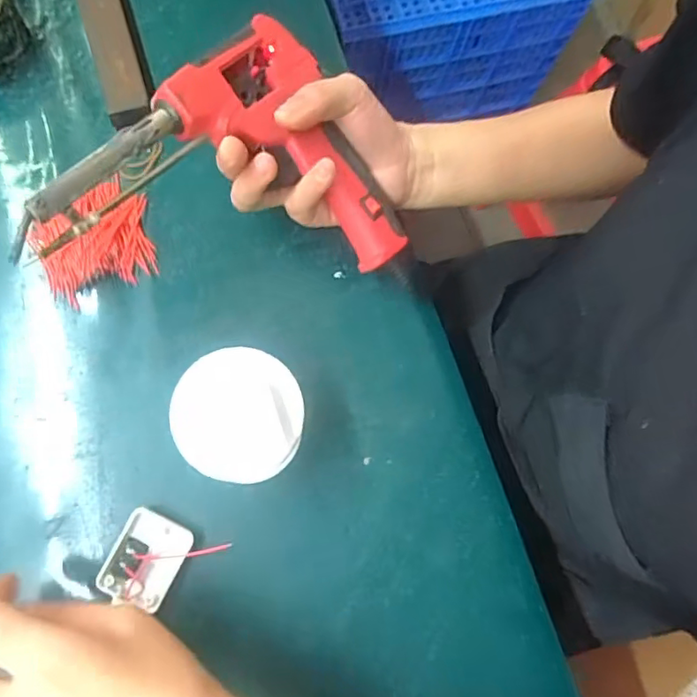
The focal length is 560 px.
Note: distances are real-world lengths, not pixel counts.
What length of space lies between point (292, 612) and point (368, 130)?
278 millimetres

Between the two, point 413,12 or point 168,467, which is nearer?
point 168,467

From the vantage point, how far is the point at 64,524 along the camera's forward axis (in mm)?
316

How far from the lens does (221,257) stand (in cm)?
37.3

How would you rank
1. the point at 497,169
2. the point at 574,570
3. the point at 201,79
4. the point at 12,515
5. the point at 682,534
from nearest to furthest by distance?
the point at 682,534
the point at 201,79
the point at 12,515
the point at 497,169
the point at 574,570

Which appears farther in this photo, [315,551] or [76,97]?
[76,97]

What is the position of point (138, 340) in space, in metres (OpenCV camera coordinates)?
(-0.137, -0.005, 0.350)

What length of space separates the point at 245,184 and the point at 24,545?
241mm

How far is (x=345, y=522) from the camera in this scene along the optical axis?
0.336 m

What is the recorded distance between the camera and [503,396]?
448 millimetres

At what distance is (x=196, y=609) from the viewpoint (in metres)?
0.310

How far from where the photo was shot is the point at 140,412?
338mm

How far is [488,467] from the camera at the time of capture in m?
0.352

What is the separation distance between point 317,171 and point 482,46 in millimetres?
821

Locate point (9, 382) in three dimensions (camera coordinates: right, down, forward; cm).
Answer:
(-21.4, 2.2, 33.3)

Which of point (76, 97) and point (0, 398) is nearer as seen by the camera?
point (0, 398)

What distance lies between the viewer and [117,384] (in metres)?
0.341

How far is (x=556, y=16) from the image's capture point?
0.953m

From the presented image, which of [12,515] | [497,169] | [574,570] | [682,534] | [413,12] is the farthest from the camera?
[413,12]

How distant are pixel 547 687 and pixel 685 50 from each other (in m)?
0.350

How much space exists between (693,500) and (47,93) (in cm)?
45.7

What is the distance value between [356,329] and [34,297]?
0.212 m

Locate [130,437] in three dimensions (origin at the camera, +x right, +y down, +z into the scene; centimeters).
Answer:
(-13.5, 5.4, 33.3)
